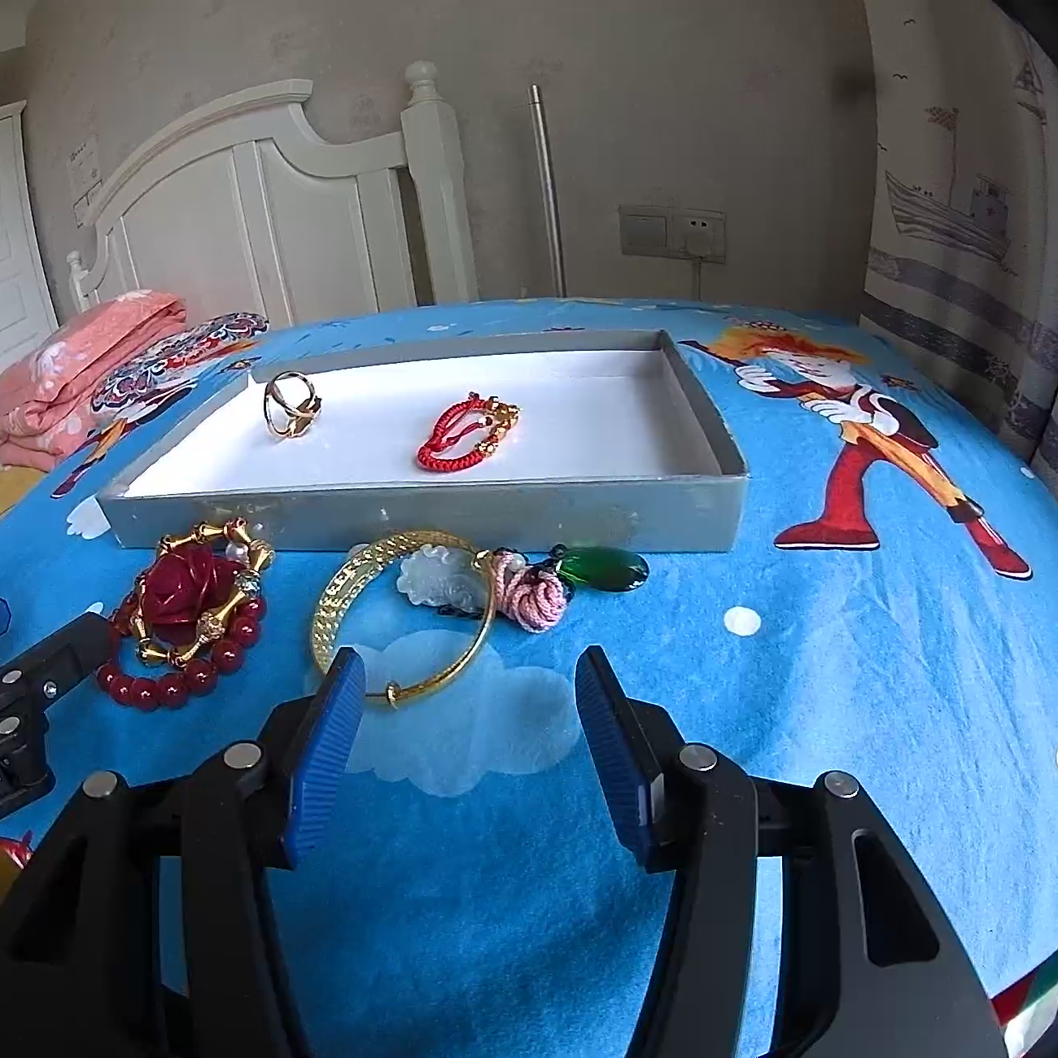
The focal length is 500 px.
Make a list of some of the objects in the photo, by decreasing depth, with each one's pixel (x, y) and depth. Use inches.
white headboard: [237, 203], 33.9 in
wall power socket: [694, 234], 25.4 in
gold ring: [300, 417], 11.1 in
red beaded bracelet: [497, 417], 10.2 in
gold bangle: [367, 563], 6.9 in
green pendant: [603, 569], 6.4 in
red beaded bracelet: [196, 609], 6.3 in
shallow gray box: [692, 500], 6.1 in

